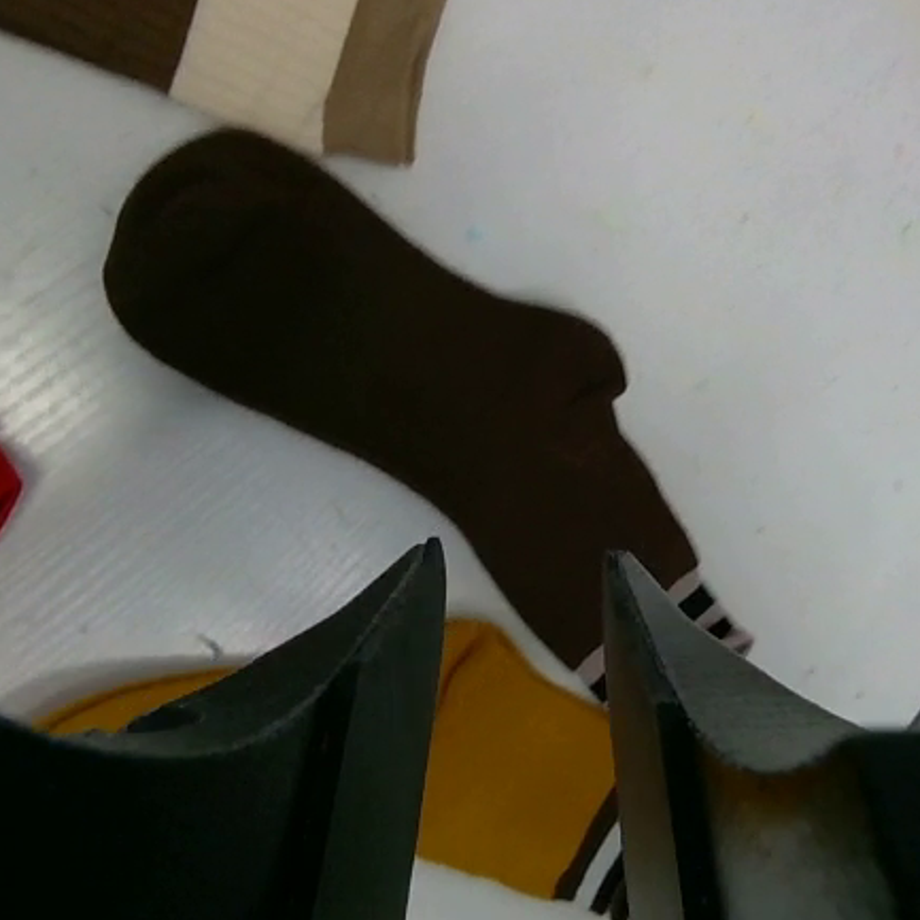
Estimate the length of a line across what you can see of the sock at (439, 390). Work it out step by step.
True size ≈ 27.6 cm
Edges: (151, 170), (713, 600)
Apparent size = √((713 - 151)² + (600 - 170)²) = 708 px
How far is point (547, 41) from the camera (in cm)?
31.8
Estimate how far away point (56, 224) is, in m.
0.252
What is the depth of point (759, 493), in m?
0.391
